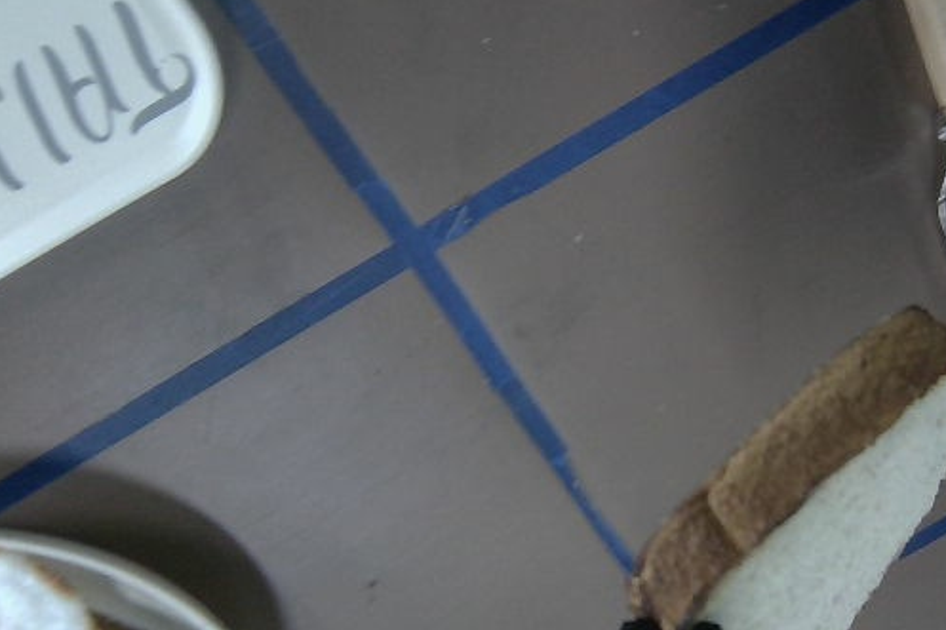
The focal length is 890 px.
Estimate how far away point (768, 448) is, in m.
0.158
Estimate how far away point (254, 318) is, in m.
0.301
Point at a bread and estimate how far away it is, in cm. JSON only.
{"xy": [781, 549], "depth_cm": 15.4}
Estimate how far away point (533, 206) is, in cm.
30.5
